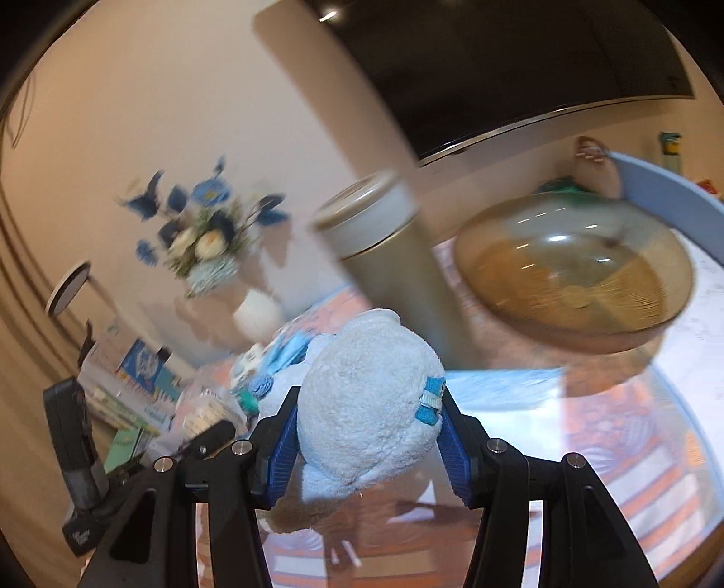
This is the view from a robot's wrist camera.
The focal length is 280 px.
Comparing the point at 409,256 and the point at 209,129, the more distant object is the point at 209,129.
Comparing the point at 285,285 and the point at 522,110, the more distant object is the point at 285,285.
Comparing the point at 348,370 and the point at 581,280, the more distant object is the point at 581,280.
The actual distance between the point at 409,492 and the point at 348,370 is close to 17.3 cm.
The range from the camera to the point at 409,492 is 20.4 cm.
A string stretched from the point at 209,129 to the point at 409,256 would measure 46.1 cm.
